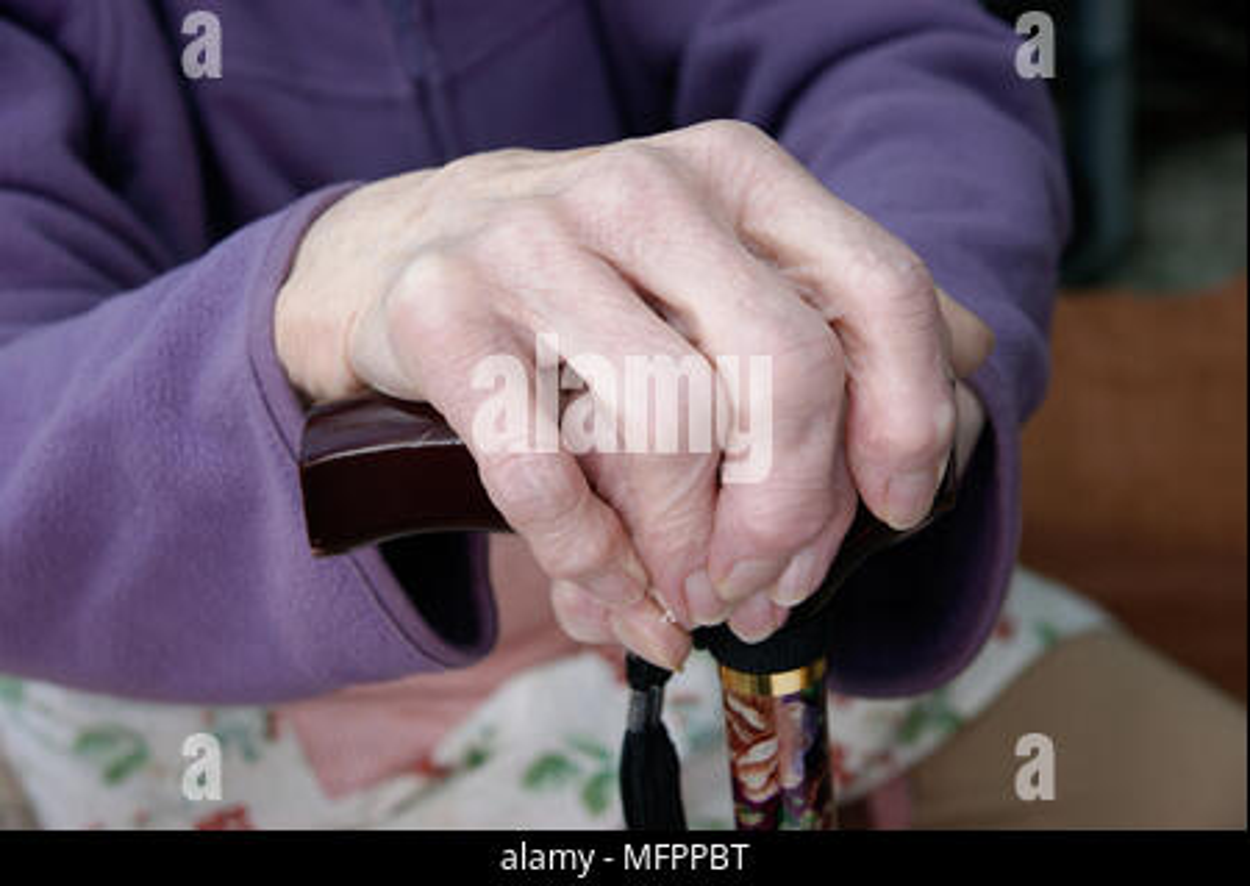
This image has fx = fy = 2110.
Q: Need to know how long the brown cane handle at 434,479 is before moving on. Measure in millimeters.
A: 120mm
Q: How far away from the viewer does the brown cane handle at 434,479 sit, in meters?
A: 0.392m
